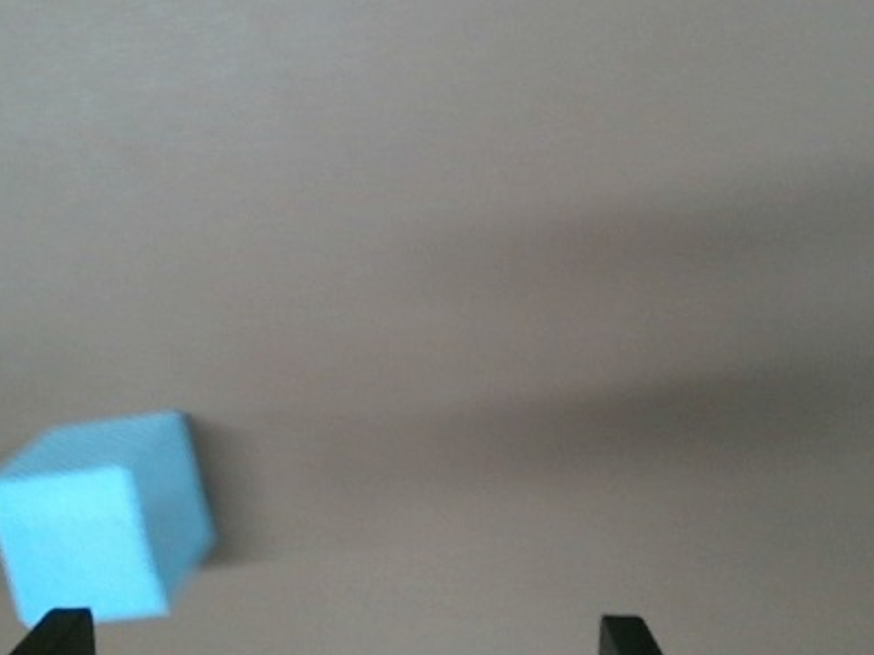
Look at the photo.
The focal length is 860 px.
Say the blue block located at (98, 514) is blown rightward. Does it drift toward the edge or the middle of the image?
the middle
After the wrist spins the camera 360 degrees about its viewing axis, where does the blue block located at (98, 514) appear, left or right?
left
